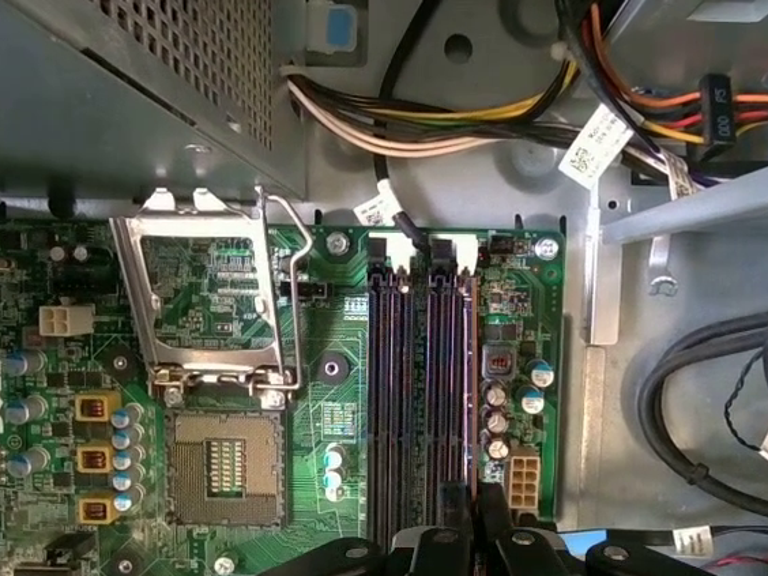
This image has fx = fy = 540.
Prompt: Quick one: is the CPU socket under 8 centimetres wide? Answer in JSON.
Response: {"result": true}

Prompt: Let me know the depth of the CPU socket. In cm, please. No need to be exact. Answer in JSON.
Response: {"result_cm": 19}

